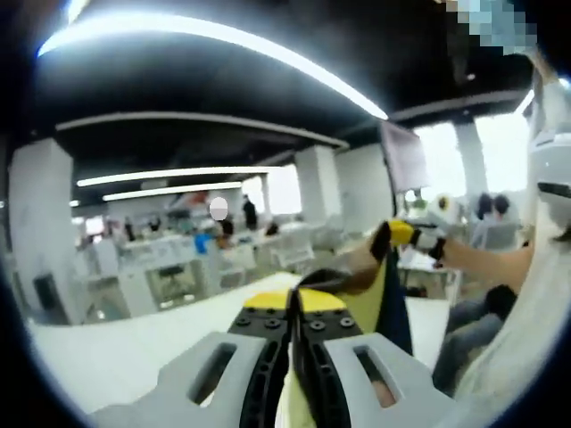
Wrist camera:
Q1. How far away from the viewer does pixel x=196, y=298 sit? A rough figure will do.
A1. 249 centimeters.

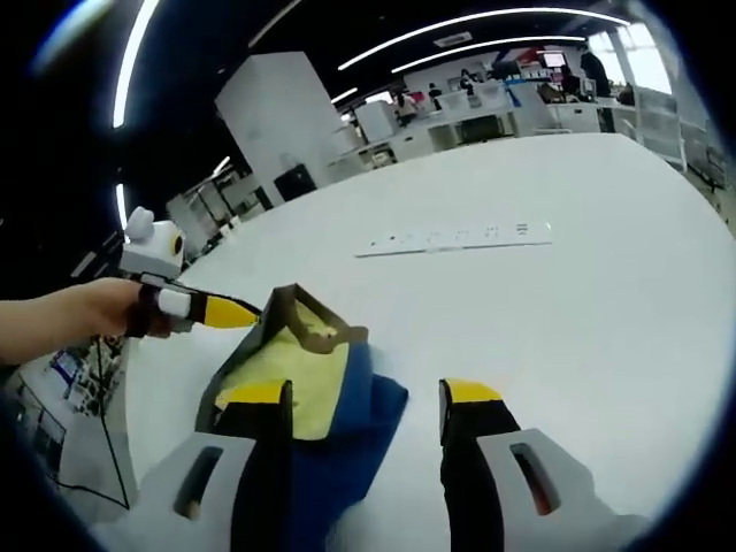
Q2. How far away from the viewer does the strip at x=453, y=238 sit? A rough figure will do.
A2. 31 centimeters.

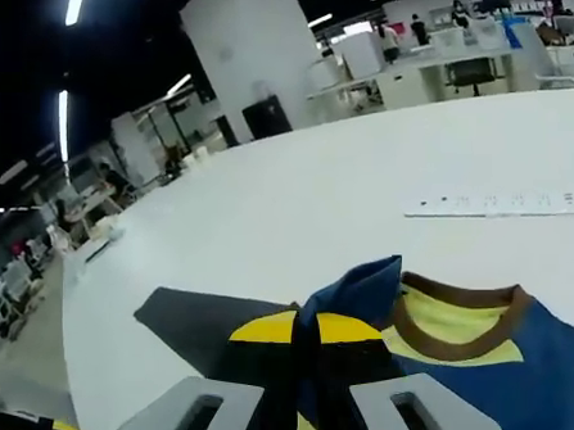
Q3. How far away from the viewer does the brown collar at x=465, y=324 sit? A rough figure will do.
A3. 19 centimeters.

